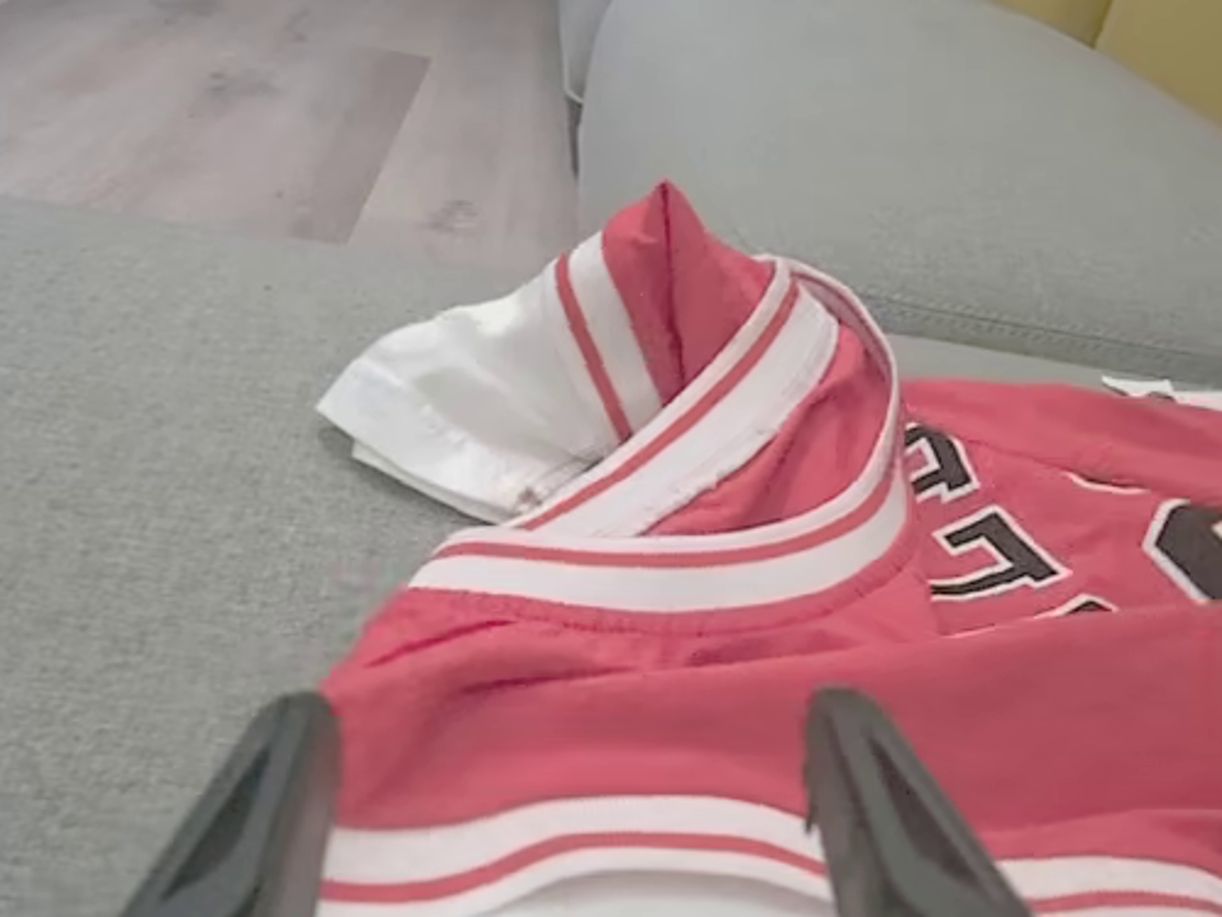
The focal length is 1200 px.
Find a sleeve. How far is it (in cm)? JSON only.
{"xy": [516, 387], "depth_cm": 27.3}
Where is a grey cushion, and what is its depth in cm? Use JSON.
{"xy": [895, 135], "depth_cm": 73.2}
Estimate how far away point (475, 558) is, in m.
0.221
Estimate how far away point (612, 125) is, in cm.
106.3
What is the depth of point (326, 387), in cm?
30.7
